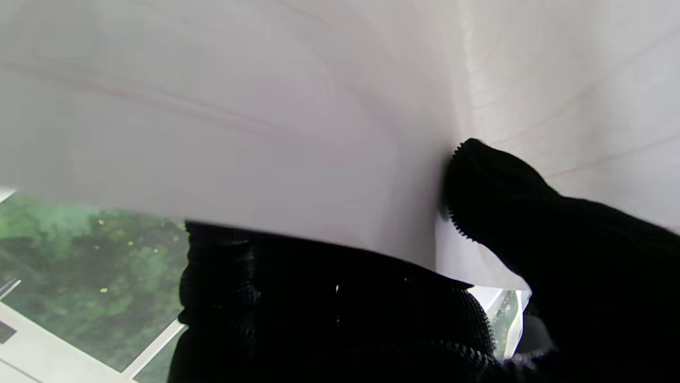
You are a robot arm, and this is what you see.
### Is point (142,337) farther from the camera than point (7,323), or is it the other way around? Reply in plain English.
Point (142,337), it's more distant.

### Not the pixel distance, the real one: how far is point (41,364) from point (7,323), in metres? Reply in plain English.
~0.055 m

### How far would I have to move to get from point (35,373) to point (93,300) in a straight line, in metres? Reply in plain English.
approx 0.084 m

